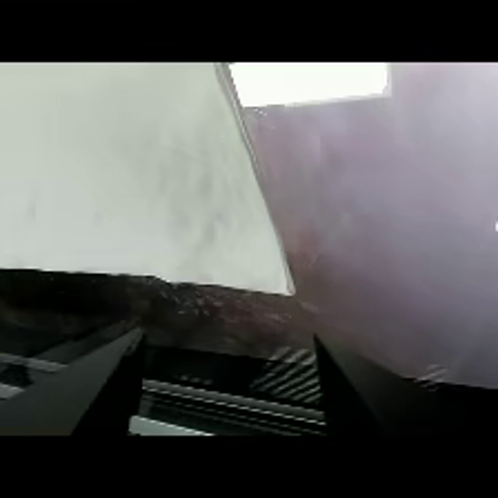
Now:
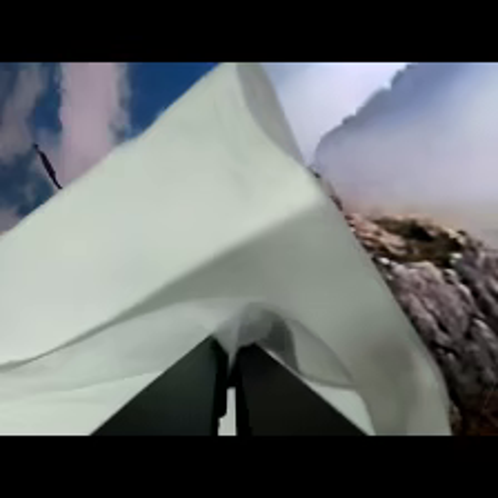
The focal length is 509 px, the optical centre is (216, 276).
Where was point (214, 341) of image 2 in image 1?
on the gripper
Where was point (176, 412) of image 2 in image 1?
on the gripper
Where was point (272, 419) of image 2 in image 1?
on the gripper
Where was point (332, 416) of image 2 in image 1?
on the gripper
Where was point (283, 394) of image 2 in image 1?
on the gripper
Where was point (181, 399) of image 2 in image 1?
on the gripper
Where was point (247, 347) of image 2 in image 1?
on the gripper
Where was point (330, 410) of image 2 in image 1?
on the gripper
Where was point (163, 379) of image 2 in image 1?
on the gripper
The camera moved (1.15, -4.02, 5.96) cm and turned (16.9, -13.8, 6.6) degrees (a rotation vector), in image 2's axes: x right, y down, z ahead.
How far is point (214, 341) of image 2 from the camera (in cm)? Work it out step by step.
Match in image 1: it moves with the camera, so can't triangulate
Depth by eye ≈ 15.3 cm
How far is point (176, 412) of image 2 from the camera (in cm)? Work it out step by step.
Match in image 1: it moves with the camera, so can't triangulate
Depth by eye ≈ 10.5 cm
